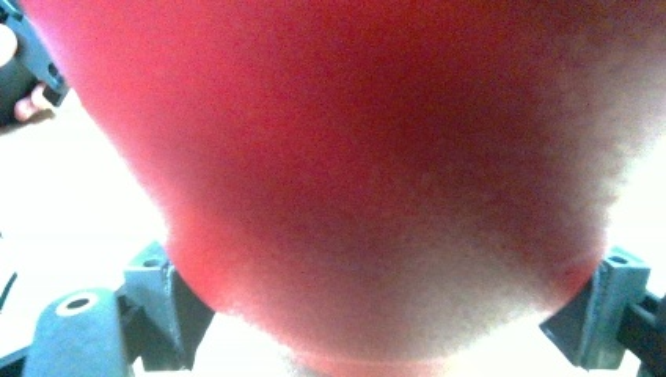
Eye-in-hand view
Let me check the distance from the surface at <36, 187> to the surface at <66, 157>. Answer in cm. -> approximately 3.7 cm
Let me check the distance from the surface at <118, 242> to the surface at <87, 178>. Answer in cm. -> approximately 8.1 cm
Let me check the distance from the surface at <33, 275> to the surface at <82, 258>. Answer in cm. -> approximately 2.1 cm
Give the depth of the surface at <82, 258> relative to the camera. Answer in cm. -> approximately 18.0 cm
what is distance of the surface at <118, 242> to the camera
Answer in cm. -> approximately 18.8 cm
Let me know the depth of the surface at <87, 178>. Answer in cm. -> approximately 23.7 cm
